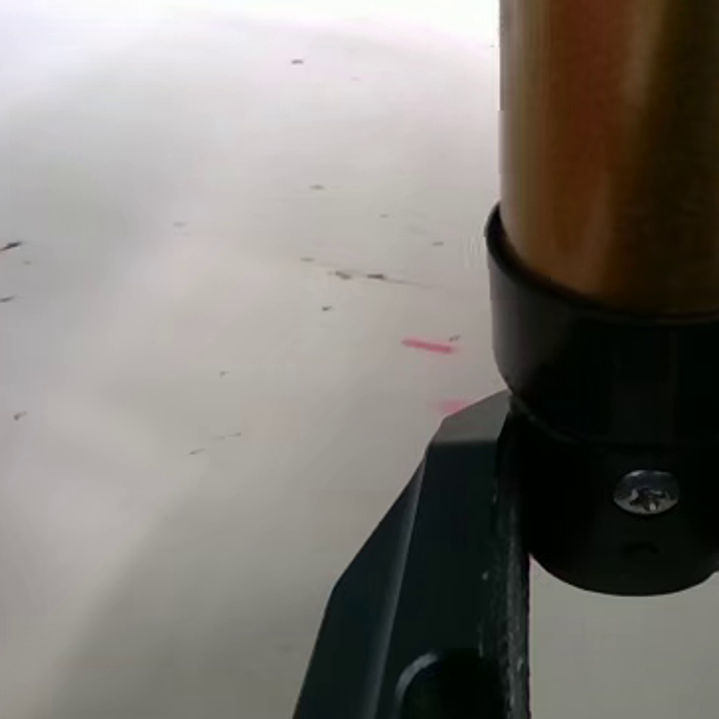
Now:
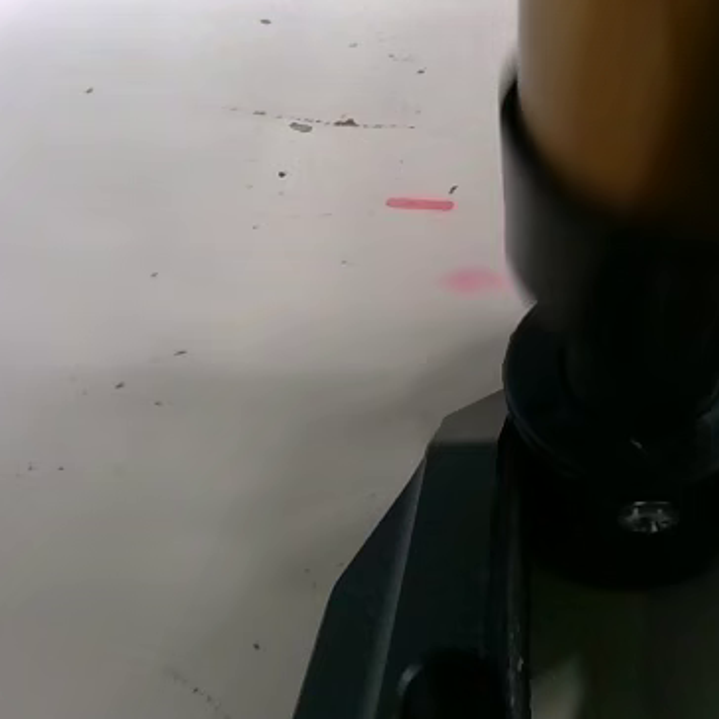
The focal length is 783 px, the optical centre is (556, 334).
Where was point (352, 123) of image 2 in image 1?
[376, 276]
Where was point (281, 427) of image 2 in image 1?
[313, 497]
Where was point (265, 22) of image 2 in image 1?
[314, 188]
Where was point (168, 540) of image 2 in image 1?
[226, 568]
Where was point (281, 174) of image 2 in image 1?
[322, 309]
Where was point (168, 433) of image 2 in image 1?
[229, 492]
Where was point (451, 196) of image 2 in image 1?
[453, 343]
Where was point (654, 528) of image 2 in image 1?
on the gripper
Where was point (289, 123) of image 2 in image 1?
[330, 269]
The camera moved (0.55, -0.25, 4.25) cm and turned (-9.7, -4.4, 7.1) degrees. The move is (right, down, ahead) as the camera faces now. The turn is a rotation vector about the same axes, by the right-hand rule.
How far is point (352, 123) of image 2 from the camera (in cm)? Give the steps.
Same point in image 1: (376, 276)
Lens distortion: small
Corrected for the turn = (376, 276) rotated by (9.7, 4.4, -7.1) degrees = (421, 161)
Disparity in x = 421 − 352 = 69 px
Pixels from centre = 421 − 556 = -135 px
Depth = (focal length × move right − pixels from centre × move ahead) / disparity = (783 × 0.55 − (-135) × 4.25) / 69 = (430.65 − (-573.75)) / 69 = 1004.4 / 69 = 14.6 cm
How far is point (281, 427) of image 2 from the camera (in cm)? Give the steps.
Same point in image 1: (313, 497)
Lens distortion: small
Corrected for the turn = (313, 497) rotated by (9.7, 4.4, -7.1) degrees = (395, 384)
Disparity in x = 395 − 281 = 114 px
Pixels from centre = 395 − 556 = -161 px
Depth = (focal length × move right − pixels from centre × move ahead) / disparity = (783 × 0.55 − (-161) × 4.25) / 114 = (430.65 − (-684.25)) / 114 = 1114.9 / 114 = 9.8 cm
